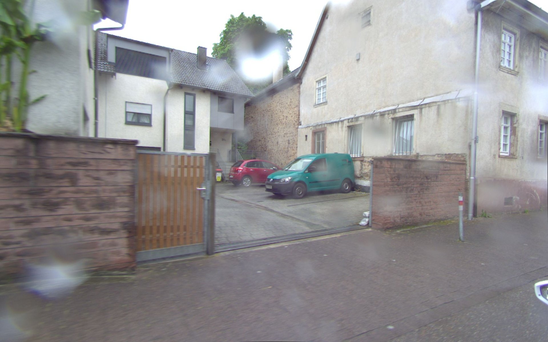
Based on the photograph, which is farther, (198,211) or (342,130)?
(342,130)

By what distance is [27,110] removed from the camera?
407 centimetres

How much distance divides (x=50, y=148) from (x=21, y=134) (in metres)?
0.98

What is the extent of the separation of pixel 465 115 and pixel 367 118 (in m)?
4.19

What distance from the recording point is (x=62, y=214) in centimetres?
327

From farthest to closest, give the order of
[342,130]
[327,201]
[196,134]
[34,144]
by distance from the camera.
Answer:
[196,134] > [342,130] > [327,201] > [34,144]

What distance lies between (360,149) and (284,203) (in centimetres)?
517

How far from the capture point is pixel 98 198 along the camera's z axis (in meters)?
3.43

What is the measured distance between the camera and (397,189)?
700 centimetres

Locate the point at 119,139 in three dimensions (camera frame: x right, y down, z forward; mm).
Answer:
(-9262, -1936, 16647)

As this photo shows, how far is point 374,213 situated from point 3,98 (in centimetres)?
708

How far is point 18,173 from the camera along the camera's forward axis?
10.1 feet

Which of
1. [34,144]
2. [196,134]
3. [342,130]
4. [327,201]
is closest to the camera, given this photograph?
[34,144]

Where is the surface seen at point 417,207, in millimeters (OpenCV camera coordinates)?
(3808, 899, 7553)

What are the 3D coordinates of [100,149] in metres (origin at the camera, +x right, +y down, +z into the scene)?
(-10.10, -1.31, 16.15)

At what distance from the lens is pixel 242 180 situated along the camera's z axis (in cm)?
1560

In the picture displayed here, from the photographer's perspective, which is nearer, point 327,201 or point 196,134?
point 327,201

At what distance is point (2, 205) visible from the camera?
9.79 ft

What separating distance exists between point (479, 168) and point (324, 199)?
17.2ft

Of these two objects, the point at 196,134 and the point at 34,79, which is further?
the point at 196,134

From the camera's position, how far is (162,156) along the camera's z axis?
1784cm

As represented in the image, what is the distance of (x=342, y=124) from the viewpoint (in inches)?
554

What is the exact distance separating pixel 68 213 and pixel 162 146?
1547 cm
